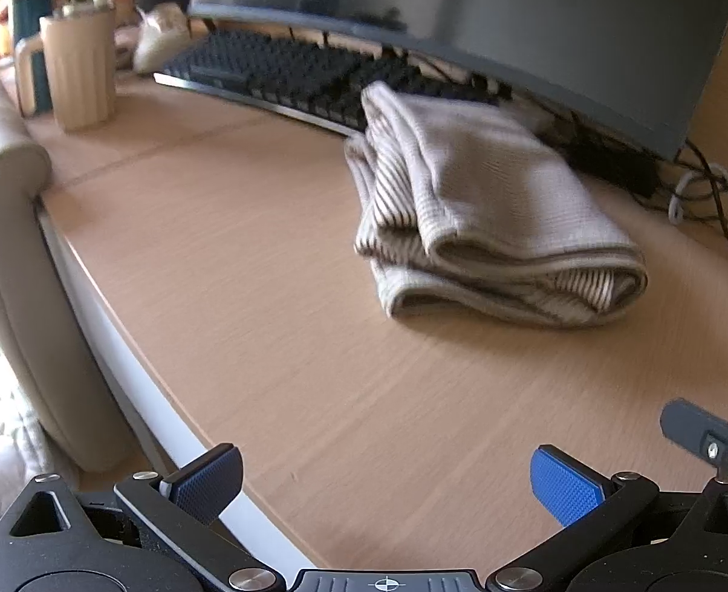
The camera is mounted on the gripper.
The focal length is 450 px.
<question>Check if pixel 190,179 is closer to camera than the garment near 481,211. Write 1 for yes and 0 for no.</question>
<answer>0</answer>
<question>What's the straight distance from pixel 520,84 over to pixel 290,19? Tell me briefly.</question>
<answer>Approximately 34.8 cm.</answer>
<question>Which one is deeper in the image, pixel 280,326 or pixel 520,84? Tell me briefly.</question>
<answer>Probably pixel 520,84.</answer>
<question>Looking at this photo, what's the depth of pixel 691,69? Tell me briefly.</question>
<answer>25.6 cm, roughly.</answer>
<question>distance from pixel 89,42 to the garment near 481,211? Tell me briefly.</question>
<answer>Approximately 47.6 cm.</answer>
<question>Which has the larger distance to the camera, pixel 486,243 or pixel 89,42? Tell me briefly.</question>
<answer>Farther: pixel 89,42</answer>
